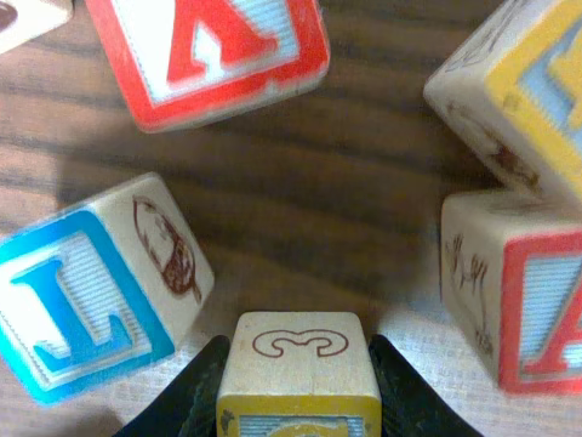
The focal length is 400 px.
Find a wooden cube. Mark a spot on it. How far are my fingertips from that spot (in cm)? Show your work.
Where the fingertips would meet: pixel (288, 358), depth ≈ 9.5 cm
Wooden cube: pixel (298, 389), depth ≈ 7.2 cm
Ahead = object depth − fingertip depth = 7.2 − 9.5 = -2.3 cm
Right of the fingertips ≈ 0.2 cm
Down from the fingertips ≈ -0.2 cm
Distance = √(ahead² + right² + down²) = √((-2.3)² + 0.2² + (-0.2)²) = 2.3 cm
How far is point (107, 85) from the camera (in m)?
0.086
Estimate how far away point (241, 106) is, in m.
0.059
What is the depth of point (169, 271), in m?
0.075
